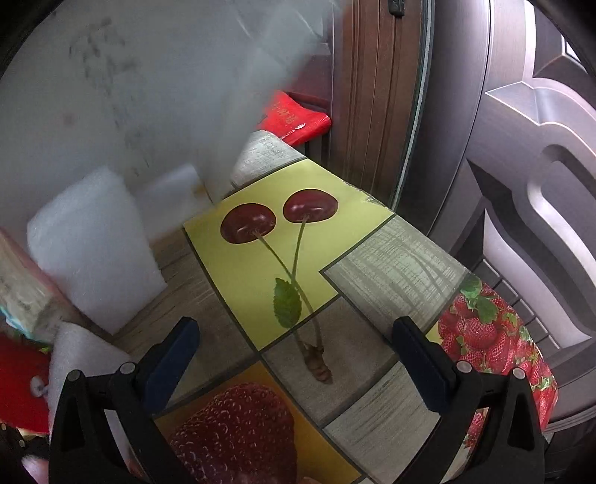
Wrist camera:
Between the point at 419,416 and the point at 392,110, how far is it (mm)? Return JSON.
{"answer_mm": 297}
Which is nearest the camera out of the point at 228,440 and the point at 392,110? Return JSON.
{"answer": "point at 228,440"}
How much distance separates the camera from the point at 419,416 (mm)? Return JSON.
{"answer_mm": 77}
Which lies at the greater depth: the point at 351,242 or the point at 370,400? Return JSON.
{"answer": "point at 351,242"}
In terms of distance to the camera, which is greater: the point at 187,410 or the point at 275,257? Return JSON.
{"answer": "point at 275,257"}
